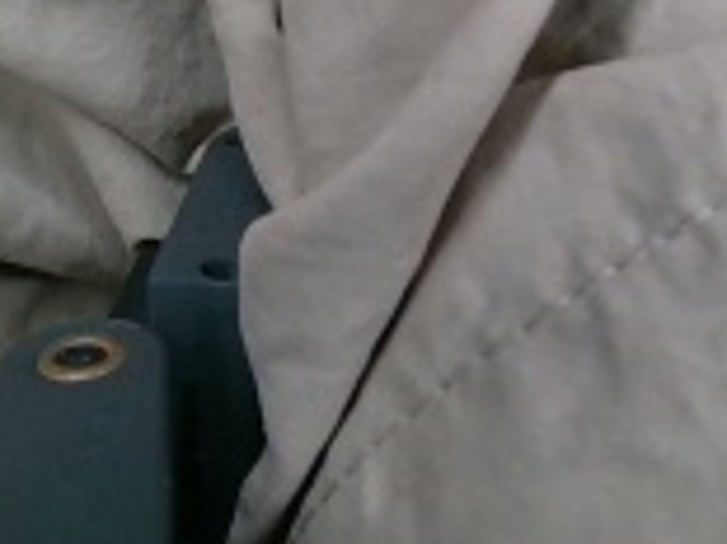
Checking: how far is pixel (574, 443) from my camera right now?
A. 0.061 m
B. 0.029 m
A
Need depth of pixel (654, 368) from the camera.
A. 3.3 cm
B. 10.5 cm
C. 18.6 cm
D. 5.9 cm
D
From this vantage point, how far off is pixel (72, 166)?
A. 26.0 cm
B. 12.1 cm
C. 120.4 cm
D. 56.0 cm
B
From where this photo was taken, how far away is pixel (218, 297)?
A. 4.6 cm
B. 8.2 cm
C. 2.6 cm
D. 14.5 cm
B
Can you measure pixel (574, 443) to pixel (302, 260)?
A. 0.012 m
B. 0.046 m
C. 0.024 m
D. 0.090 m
C
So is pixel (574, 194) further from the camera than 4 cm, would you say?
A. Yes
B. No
A
